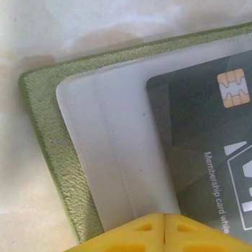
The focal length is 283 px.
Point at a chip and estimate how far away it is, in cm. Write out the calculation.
Location: (233, 87)
Endpoints: (229, 71), (238, 105)
Size in pixels = sqrt((238 - 229)^2 + (105 - 71)^2) = 35 px
Actual size ≈ 1.2 cm
Distance from the camera = focal length * actual size / size in pixels = 283 * 1.2 / 35 = 9.7 cm
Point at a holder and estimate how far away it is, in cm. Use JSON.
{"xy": [45, 131], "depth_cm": 8.2}
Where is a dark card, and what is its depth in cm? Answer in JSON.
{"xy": [225, 159], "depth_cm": 9.4}
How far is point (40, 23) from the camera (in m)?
0.082
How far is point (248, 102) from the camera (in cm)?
9.5
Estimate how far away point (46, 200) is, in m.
0.082
